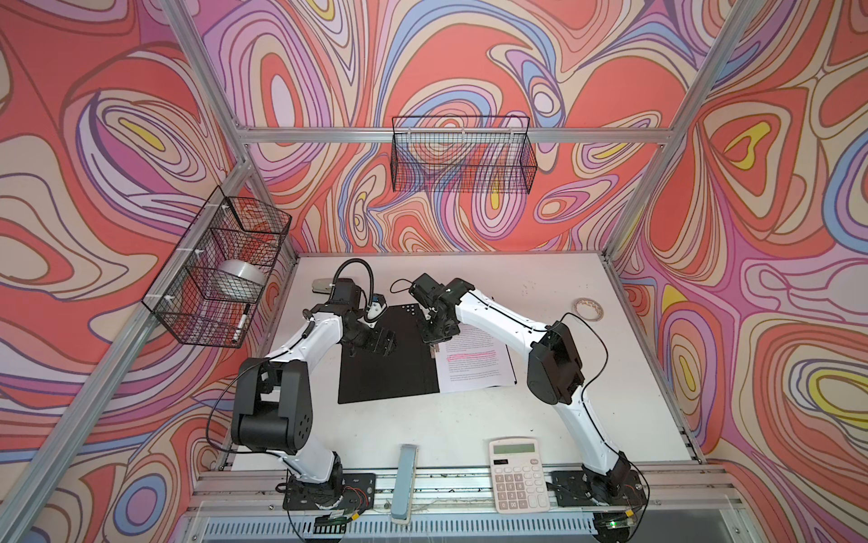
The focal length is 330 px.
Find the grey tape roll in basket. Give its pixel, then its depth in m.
(256, 275), 0.750 m
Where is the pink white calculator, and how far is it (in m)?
(520, 485), 0.737 m
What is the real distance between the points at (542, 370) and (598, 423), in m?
0.194
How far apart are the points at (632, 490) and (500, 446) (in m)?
0.303
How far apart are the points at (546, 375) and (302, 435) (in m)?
0.389
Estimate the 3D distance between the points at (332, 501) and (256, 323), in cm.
58.4
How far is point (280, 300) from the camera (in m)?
1.160
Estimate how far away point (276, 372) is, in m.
0.493
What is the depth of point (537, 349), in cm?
55.6
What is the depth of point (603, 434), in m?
0.637
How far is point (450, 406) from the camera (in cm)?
88.1
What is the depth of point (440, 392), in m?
0.892
